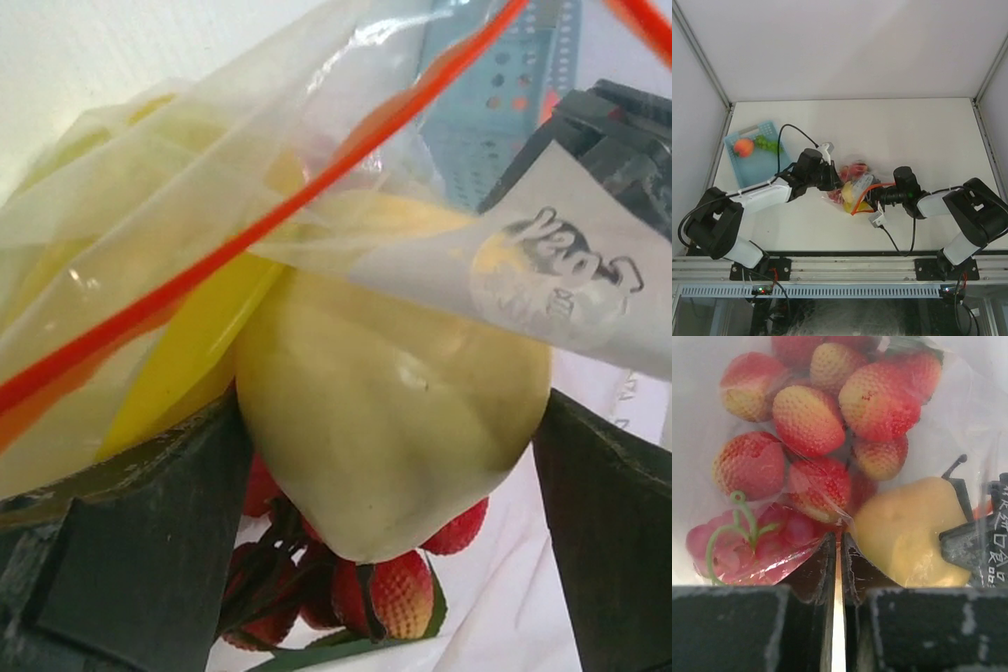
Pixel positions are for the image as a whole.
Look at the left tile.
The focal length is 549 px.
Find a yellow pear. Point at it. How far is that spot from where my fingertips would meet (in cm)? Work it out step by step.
Where the fingertips would meet: at (392, 397), depth ≈ 14.9 cm
Yellow pear: at (366, 392), depth ≈ 11.4 cm
Forward = object depth - fingertip depth = 11.4 - 14.9 = -3.5 cm
Right of the fingertips ≈ -0.5 cm
Down from the fingertips ≈ -0.5 cm
Straight-line distance = √(forward² + right² + down²) = √((-3.5)² + (-0.5)² + (-0.5)²) = 3.6 cm
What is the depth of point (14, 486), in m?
0.108
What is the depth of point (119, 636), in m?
0.075
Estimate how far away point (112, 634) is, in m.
0.073
